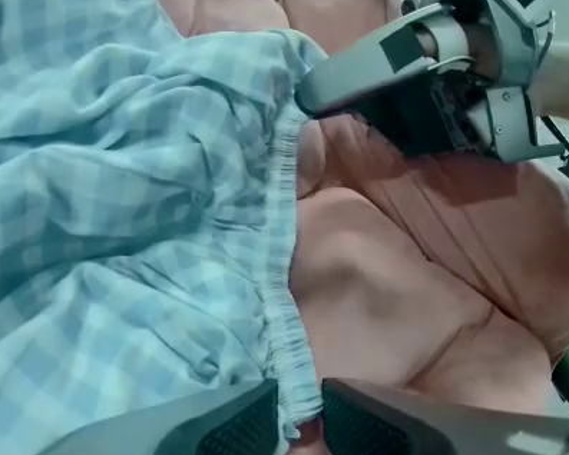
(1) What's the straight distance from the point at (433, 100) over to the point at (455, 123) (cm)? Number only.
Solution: 2
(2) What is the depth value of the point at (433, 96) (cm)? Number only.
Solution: 13
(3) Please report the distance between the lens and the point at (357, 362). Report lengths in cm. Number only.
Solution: 13
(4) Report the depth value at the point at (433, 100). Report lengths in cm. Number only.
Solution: 13
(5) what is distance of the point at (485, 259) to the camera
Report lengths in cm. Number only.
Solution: 15
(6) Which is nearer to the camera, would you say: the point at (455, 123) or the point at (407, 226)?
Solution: point at (455, 123)
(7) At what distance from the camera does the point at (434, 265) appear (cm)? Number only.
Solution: 18
